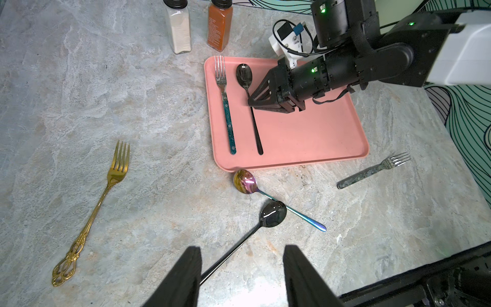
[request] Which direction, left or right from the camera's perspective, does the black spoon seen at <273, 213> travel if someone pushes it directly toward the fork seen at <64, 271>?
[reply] left
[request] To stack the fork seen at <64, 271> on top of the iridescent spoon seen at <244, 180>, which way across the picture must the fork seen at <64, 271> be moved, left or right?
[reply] right
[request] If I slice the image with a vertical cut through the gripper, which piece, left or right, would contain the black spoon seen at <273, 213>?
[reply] right
